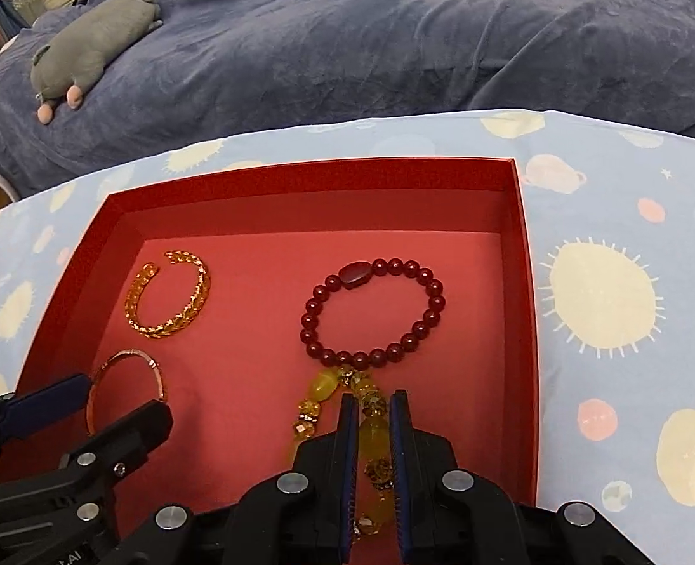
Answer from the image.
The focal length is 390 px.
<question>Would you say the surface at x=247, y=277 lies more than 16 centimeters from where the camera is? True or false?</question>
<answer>True</answer>
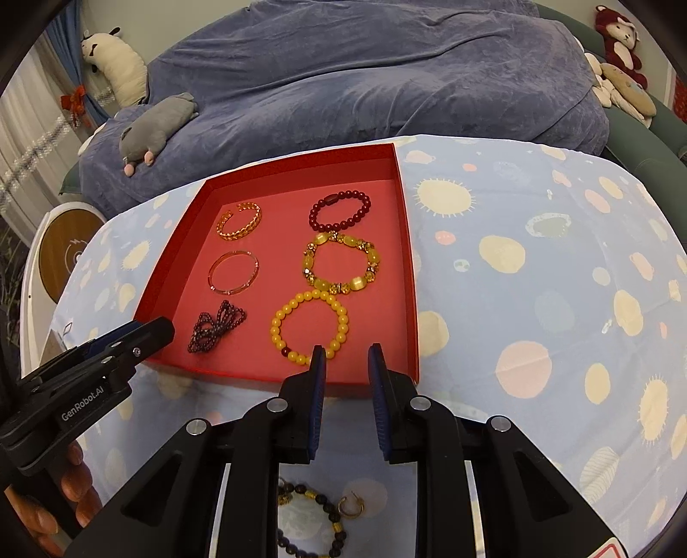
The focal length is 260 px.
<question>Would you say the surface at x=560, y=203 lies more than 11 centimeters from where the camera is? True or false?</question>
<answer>True</answer>
